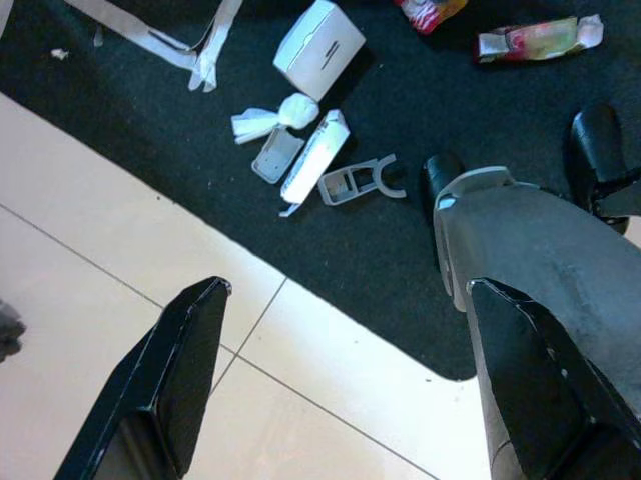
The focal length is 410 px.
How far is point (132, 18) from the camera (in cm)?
58.9
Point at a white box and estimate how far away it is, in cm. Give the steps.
Location: (318, 42)
Edge pixels: (291, 27), (344, 68)
Size in the image = √((344 − 291)² + (68 − 27)²) = 67 px
Real size ≈ 8.9 cm
Distance from the camera = focal length × real size / size in the image = 410 × 8.9 / 67 = 54.5 cm
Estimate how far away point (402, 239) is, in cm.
63.0
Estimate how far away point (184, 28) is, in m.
0.583
